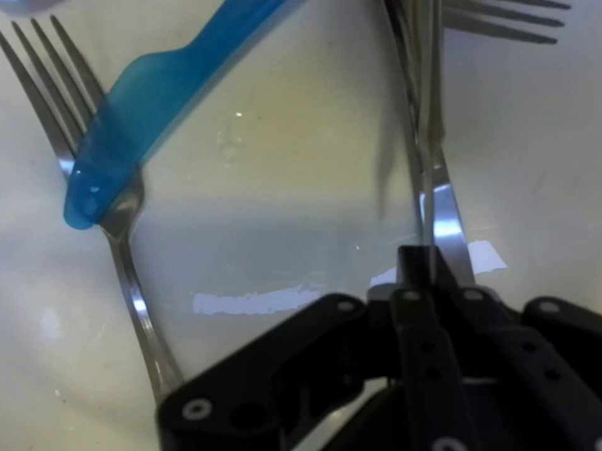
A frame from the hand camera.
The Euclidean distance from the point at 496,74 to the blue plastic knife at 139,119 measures 6 inches.
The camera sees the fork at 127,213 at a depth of 8 inches.
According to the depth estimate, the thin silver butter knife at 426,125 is 8 inches from the camera.
